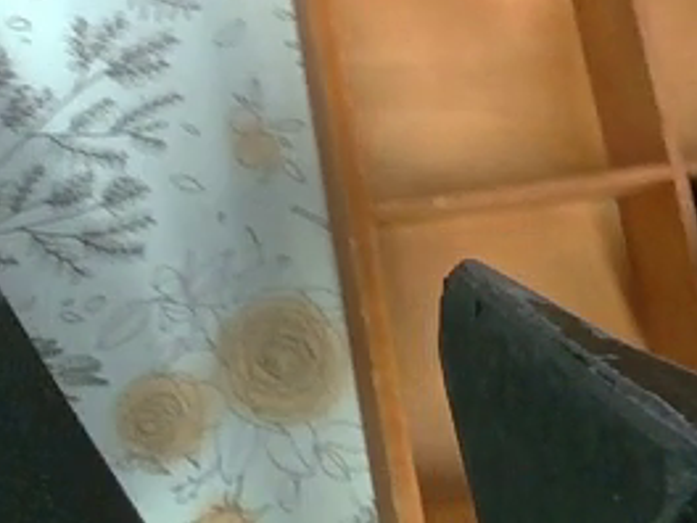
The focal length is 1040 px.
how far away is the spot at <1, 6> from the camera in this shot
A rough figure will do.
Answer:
approximately 320 mm
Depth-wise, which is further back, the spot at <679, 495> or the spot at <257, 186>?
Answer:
the spot at <257, 186>
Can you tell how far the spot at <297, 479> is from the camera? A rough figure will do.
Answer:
approximately 320 mm
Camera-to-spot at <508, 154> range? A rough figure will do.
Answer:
approximately 332 mm
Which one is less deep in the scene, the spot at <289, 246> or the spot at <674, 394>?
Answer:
the spot at <674, 394>
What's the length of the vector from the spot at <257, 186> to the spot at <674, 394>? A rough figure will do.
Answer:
approximately 234 mm
